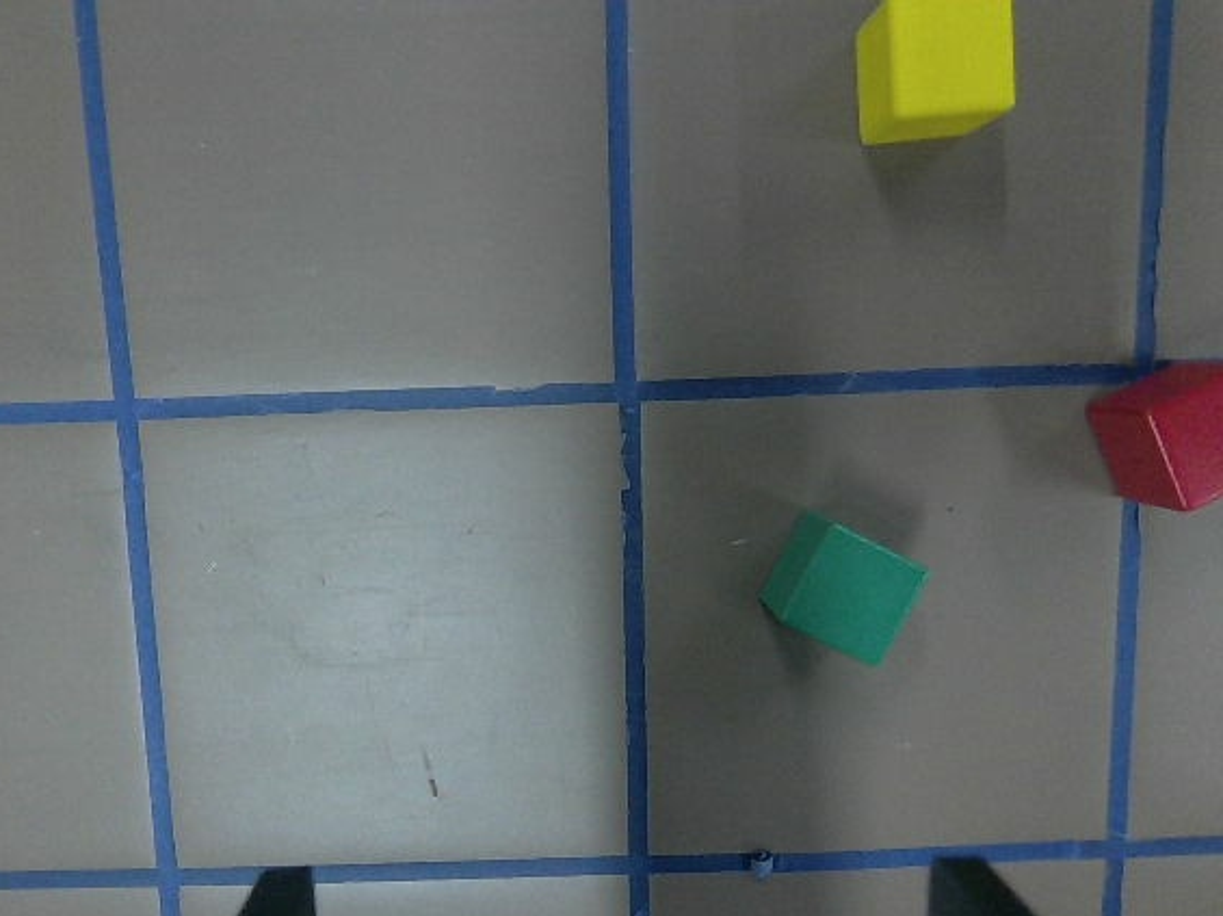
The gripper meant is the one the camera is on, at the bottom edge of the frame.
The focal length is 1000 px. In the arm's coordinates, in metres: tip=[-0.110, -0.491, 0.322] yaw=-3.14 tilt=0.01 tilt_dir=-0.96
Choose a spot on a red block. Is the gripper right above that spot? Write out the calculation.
Red block: pixel (1159, 427)
Going straight down, the gripper lands at: (572, 573)
Offset right in the image ≈ 0.248 m
Offset up in the image ≈ 0.066 m
Image right, in the arm's axes = (cos(yaw), sin(yaw)) = (cos(-3.14), sin(-3.14)) = (-1.000, -0.002)
Image up, in the arm's axes = (-sin(yaw), cos(yaw)) = (0.002, -1.000)
Move = offset right * image right + offset up * image up = 0.248 * (-1.000, -0.002) + 0.066 * (0.002, -1.000) = (-0.248, -0.066) m
Target = tip + move = (-0.110, -0.491) + (-0.248, -0.066) = (-0.358, -0.557) m
Distance to move = sqrt((-0.248)^2 + (-0.066)^2) = 0.257 m
Lined up (within 0.02 m)? 0.257 >= 0.02, so no
